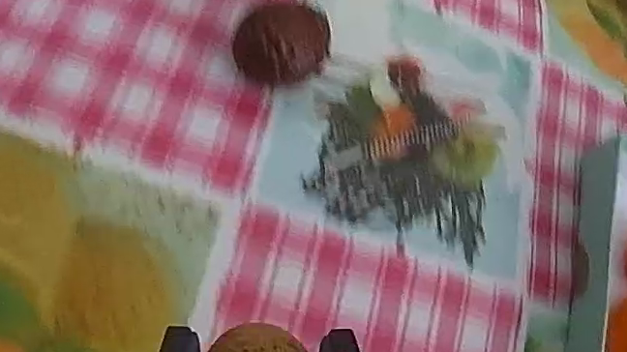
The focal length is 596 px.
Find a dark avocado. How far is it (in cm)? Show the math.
Location: (282, 41)
Edges: (230, 45), (330, 40)
Span in pixels = √((330 - 230)² + (45 - 40)²) = 100 px
Real span ≈ 3.5 cm
Depth = focal length × real span / span in pixels = 596 × 3.5 / 100 = 20.9 cm
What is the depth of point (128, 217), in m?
0.184
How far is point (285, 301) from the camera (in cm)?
18.7
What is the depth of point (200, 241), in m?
0.187
